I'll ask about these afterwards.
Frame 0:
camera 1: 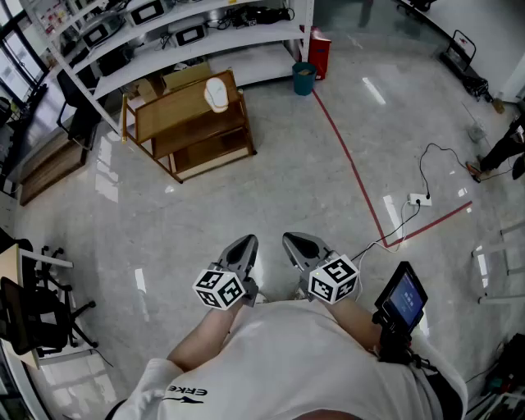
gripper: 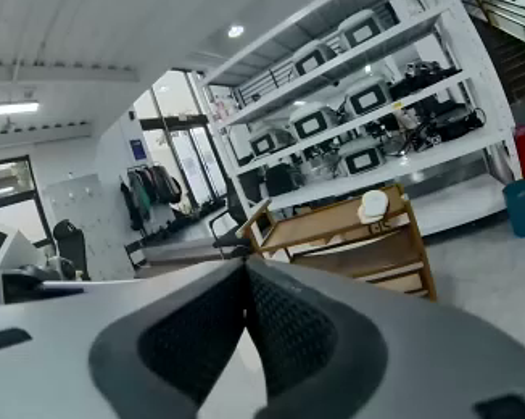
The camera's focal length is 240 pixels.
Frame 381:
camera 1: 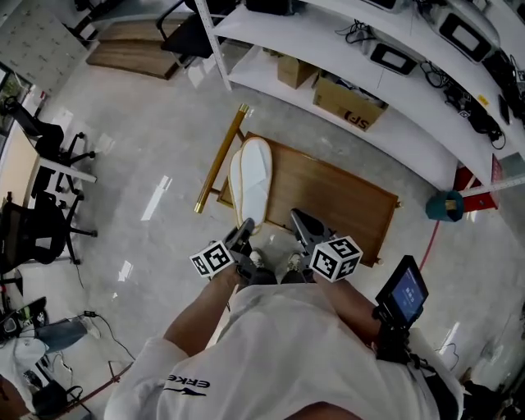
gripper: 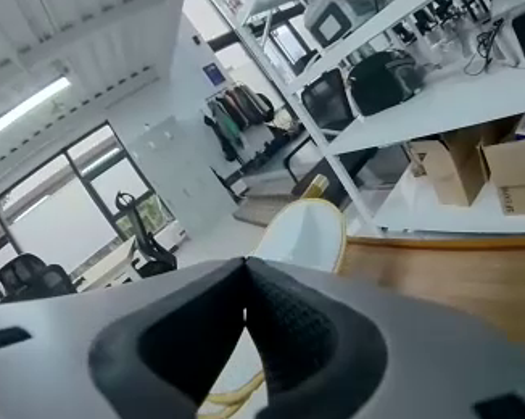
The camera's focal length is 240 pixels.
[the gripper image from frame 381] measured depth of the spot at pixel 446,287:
0.29 m
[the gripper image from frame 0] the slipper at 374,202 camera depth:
0.95 m
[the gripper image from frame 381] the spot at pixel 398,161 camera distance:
1.58 m
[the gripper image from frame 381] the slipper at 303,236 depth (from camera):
0.31 m
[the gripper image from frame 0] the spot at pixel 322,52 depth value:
1.48 m
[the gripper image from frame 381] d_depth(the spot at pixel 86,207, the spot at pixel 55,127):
0.64 m
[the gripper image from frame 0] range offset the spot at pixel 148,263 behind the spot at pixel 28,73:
2.39 m
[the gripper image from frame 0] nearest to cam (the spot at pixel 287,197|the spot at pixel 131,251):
the spot at pixel 287,197
